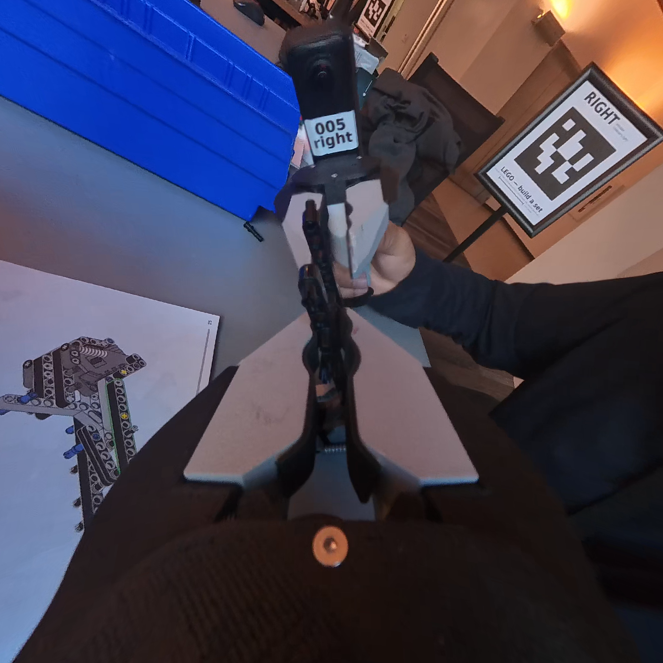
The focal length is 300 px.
From the viewpoint of this photo, the blue bin at pixel (132, 98) is 24.6 centimeters away.
The open instruction booklet at pixel (74, 367) has a depth from the camera of 16.5 centimeters.
The segment joining the blue bin at pixel (132, 98) and the framed marker sign at pixel (570, 148) has a length of 95.6 centimeters.
Of the grey table at pixel (93, 221) and pixel (133, 451), the one nearer the lens is pixel (133, 451).
The picture puts pixel (496, 530) at a depth of 5.4 centimeters.
The distance from the camera to pixel (222, 608) comes out to 4.2 centimeters.
